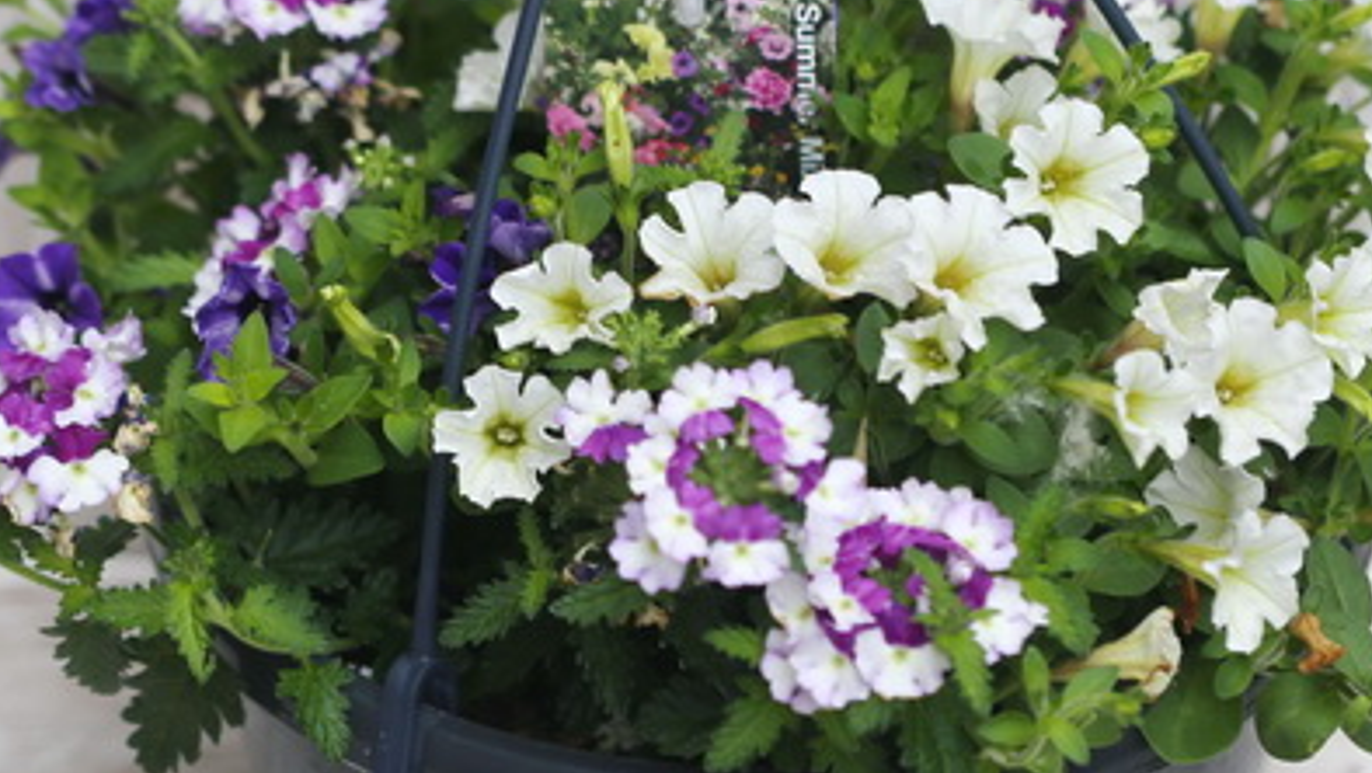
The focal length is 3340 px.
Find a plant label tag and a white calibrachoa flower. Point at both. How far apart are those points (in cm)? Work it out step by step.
Plant label tag: pixel (698, 47), depth ≈ 85.9 cm
White calibrachoa flower: pixel (1258, 381), depth ≈ 78.1 cm
Difference in the image plane ≈ 15.7 cm
Depth difference = 85.9 − 78.1 = 7.8 cm
Distance = √(difference in the image plane² + depth difference²) = √(15.7² + 7.8²) = 17.5 cm
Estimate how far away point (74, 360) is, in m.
0.807
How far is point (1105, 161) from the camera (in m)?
0.800
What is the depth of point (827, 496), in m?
0.735
